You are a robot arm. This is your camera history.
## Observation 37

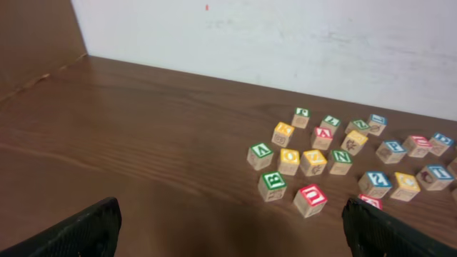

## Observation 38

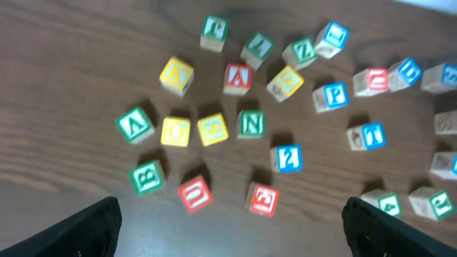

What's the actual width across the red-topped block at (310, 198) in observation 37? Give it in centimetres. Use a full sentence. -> To grasp the red-topped block at (310, 198) in observation 37, the gripper must open about 4.3cm.
